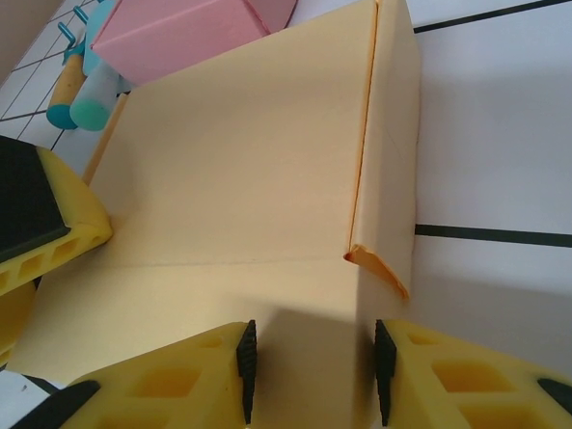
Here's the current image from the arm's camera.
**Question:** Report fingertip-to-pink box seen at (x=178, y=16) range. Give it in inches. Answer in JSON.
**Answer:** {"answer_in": 8.3}

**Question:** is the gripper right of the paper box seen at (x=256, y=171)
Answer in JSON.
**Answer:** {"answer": true}

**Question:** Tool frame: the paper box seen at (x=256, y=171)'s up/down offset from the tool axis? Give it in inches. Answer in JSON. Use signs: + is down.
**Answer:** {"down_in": -0.9}

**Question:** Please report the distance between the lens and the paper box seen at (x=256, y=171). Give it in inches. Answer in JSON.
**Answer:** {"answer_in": 5.1}

